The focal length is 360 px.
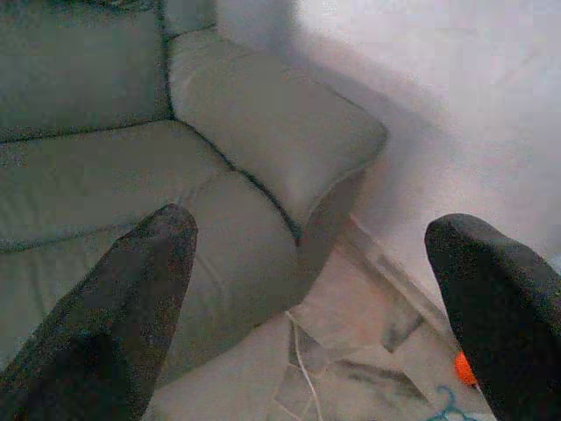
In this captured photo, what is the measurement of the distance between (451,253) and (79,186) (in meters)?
0.70

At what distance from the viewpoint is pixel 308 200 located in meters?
0.62

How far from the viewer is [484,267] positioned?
0.07 metres

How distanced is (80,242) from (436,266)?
0.57m

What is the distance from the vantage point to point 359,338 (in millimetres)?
985

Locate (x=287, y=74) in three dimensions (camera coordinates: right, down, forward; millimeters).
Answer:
(16, -301, 805)

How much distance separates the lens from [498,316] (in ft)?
0.23

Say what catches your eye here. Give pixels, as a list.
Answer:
- thin white cable (301, 367)
- armrest (271, 113)

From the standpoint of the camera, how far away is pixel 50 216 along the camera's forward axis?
582 millimetres

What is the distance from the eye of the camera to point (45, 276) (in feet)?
1.59

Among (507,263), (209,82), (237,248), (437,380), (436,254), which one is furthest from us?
(437,380)

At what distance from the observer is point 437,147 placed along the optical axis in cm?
92.2

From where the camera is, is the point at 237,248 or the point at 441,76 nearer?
the point at 237,248

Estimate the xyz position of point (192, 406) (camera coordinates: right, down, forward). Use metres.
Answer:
(-0.200, 0.452, 0.797)

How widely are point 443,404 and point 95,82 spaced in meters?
1.16

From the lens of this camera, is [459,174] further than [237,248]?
Yes

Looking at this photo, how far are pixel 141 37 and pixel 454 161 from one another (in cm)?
83.2

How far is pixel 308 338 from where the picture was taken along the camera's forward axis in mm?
954
